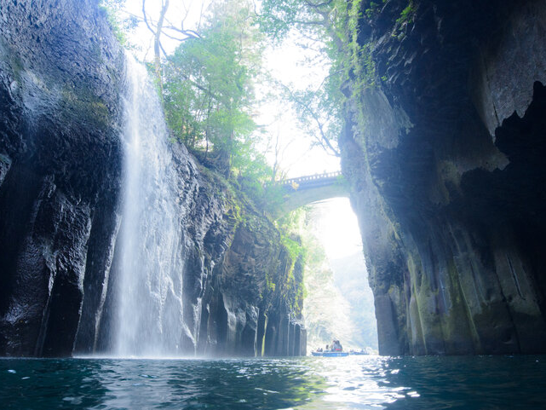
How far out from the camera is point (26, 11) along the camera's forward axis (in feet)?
27.6

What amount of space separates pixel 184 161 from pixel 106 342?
790cm

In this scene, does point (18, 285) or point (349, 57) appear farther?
point (349, 57)

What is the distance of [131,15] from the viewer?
70.3ft

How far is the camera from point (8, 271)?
22.0 feet

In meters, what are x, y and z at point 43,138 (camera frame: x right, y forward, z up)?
(-4.98, 7.89, 1.44)

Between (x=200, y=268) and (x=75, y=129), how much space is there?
7133 millimetres

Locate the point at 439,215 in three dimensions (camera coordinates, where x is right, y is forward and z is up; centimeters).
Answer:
(465, 982, -28)

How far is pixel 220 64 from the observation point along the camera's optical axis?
19.5 metres

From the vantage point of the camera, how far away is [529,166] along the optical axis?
6813 mm

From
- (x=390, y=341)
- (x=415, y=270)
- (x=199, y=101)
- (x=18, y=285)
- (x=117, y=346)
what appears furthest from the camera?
(x=199, y=101)

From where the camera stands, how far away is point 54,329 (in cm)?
703

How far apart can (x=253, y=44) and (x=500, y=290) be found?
23.6m

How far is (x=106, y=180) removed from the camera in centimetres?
943

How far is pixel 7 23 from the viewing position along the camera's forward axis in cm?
776

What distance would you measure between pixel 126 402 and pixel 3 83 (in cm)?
711

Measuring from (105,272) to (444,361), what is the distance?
7834 mm

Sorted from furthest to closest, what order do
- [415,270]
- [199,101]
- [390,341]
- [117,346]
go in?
[199,101]
[390,341]
[415,270]
[117,346]

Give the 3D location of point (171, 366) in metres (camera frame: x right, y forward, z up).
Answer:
(-1.67, 5.94, -2.67)

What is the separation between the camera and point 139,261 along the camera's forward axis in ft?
36.1

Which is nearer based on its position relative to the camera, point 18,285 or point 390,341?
point 18,285

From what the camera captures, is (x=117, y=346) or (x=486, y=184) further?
(x=117, y=346)

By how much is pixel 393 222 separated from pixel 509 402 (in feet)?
34.7
